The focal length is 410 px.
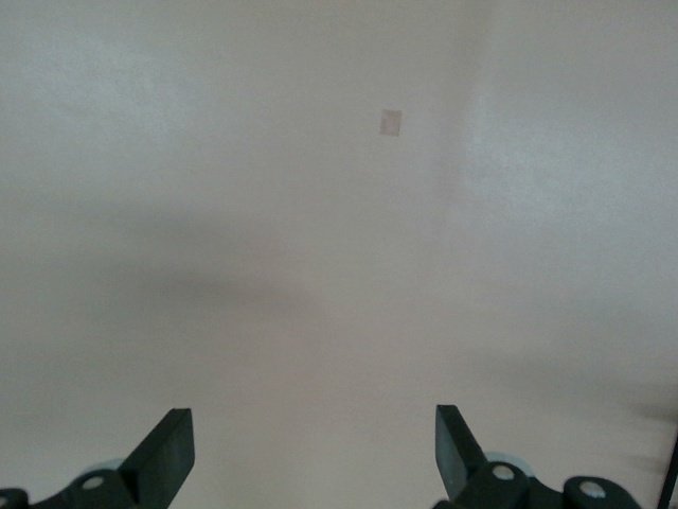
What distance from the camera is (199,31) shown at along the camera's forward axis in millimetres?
479

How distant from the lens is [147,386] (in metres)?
0.561

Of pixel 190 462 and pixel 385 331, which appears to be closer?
pixel 190 462

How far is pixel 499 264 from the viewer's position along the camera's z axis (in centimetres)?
52.0

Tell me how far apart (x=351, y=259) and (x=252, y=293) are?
13.5cm

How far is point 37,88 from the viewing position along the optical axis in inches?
19.47

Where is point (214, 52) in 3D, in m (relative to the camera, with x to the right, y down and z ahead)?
(-0.151, -0.245, 0.483)

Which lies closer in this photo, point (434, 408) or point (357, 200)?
point (357, 200)

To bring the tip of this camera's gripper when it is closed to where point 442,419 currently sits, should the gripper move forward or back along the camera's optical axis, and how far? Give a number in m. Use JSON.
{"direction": "back", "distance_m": 0.023}

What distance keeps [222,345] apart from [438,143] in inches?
14.89

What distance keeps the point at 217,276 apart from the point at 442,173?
31.2cm

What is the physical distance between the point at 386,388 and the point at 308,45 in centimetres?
44.3

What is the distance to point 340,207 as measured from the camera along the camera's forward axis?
0.512 meters

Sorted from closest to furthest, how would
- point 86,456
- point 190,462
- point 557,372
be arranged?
point 190,462 < point 557,372 < point 86,456

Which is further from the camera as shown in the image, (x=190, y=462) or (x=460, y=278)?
(x=460, y=278)

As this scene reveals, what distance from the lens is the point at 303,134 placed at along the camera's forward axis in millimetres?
497

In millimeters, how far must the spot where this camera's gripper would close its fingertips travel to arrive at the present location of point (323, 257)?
365

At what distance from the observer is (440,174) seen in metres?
0.502

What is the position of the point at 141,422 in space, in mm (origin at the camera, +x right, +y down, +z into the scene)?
(-281, 229, 570)

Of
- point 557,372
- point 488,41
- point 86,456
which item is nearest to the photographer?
point 488,41

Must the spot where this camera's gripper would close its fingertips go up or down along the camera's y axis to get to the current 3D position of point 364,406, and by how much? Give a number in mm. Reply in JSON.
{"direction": "down", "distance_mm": 139}

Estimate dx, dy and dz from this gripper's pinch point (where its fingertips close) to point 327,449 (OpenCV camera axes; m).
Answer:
(-0.010, 0.203, 0.407)

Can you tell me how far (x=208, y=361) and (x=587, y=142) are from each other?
0.555 m

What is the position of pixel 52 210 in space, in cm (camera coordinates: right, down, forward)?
(-37.1, -6.2, 52.1)

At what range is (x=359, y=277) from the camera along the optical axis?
52.7cm

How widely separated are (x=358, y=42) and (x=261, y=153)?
173mm

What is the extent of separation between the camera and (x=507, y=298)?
1.731 ft
